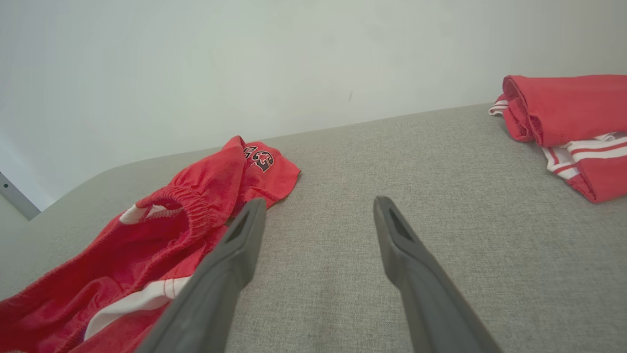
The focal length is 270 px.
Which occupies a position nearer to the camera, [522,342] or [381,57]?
[522,342]

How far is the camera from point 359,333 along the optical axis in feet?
0.490

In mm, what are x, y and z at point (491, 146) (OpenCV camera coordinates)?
(175, -30, 256)

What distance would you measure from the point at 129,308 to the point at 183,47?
55.8cm

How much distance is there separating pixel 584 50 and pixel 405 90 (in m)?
0.293

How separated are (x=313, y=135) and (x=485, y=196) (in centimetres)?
26.6

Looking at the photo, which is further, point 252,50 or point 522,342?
point 252,50

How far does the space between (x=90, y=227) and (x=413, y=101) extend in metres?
0.554

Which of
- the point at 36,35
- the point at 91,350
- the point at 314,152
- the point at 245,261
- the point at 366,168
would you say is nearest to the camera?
the point at 245,261

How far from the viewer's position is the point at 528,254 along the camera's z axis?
15.6 centimetres

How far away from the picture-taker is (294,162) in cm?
34.4

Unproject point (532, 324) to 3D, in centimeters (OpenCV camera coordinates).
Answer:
(11.4, 7.7, 12.5)

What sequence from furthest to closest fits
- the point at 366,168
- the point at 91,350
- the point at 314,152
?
the point at 314,152 → the point at 366,168 → the point at 91,350

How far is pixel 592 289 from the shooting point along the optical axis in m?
0.129

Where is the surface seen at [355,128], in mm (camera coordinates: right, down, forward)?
(62, -71, 402)

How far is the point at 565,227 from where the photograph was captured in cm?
16.3

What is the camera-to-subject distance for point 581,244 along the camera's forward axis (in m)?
0.150

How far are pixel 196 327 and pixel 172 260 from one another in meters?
0.160

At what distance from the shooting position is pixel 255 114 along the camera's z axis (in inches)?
24.61

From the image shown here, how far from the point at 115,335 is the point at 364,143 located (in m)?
0.293

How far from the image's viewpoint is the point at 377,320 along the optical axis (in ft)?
0.500

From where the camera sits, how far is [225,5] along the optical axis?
52.5cm
